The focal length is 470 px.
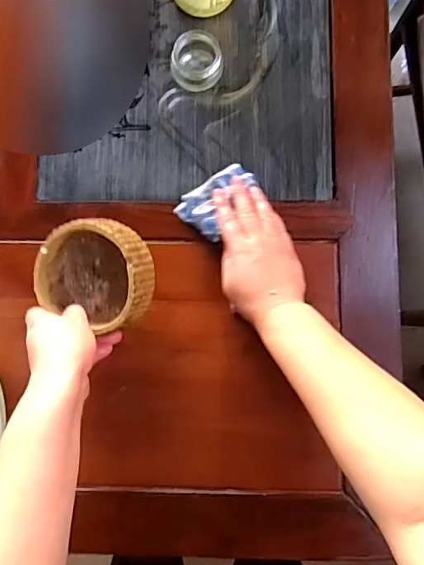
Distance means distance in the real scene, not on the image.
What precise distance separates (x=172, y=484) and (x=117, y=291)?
23.7cm

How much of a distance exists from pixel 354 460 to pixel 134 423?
271 mm

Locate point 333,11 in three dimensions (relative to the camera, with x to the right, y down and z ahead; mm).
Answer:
(153, -345, 591)

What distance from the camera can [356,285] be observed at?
55.7 cm

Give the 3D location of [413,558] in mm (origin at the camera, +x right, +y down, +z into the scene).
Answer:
(133, 183, 323)

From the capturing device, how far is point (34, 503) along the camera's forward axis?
34.7cm

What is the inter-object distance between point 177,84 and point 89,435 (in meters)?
0.444

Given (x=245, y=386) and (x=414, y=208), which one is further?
(x=414, y=208)

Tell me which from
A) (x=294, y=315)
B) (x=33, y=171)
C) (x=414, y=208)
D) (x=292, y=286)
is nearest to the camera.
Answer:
(x=294, y=315)

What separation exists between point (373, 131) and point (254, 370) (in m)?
0.321

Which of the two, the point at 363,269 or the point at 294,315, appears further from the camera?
the point at 363,269

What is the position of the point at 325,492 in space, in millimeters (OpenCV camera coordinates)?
(124, 229, 525)

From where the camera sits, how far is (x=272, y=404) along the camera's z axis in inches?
21.79

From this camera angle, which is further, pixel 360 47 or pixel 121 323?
pixel 360 47

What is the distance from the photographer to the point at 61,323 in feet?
1.474

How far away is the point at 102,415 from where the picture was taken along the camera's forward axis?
0.538m

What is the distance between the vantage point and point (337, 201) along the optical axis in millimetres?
568

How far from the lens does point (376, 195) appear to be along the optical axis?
0.564m

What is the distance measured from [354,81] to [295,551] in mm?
551

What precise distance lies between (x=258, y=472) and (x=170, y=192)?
35.0 centimetres

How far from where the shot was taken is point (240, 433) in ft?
1.841

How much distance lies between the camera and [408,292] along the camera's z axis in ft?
3.647

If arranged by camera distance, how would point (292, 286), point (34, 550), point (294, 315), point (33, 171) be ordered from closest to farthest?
1. point (34, 550)
2. point (294, 315)
3. point (292, 286)
4. point (33, 171)
